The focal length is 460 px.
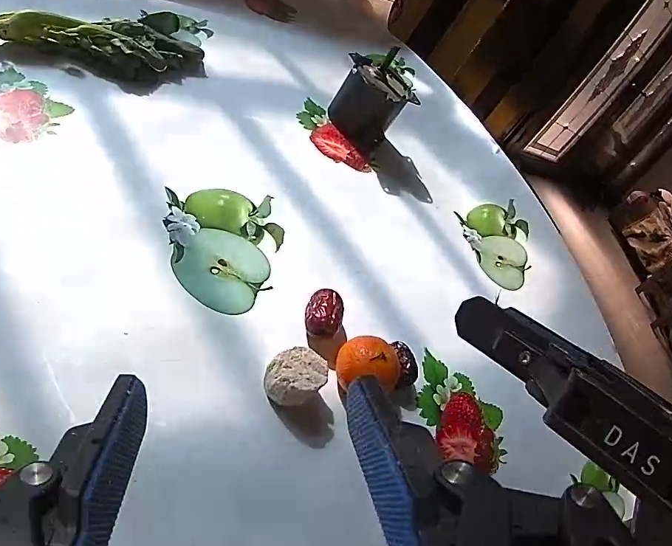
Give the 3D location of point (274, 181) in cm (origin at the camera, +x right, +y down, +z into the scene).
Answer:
(-4.2, -6.4, 31.1)

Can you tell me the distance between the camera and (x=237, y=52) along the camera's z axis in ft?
1.288

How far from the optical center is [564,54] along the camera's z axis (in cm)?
131.4

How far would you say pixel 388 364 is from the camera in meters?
0.234

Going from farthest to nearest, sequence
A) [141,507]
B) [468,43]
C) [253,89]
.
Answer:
[468,43]
[253,89]
[141,507]

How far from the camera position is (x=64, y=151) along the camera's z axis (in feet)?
0.767

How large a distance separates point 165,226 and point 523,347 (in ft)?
0.637

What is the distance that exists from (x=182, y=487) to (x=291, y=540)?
5.7 cm

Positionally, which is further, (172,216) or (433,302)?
(433,302)

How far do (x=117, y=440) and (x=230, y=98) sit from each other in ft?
1.040

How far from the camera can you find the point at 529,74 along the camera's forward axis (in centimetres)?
132.5

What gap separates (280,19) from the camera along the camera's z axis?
48.5 centimetres

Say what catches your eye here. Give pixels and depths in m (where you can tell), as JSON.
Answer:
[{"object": "stick", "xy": [390, 57]}, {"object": "orange", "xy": [368, 362], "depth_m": 0.230}]

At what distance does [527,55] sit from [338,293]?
135.6 centimetres

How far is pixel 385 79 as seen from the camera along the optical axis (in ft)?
1.253

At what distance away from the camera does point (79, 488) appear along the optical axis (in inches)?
2.61

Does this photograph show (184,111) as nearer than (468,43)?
Yes

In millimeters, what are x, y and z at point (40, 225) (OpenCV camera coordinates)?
(-154, -25, 202)
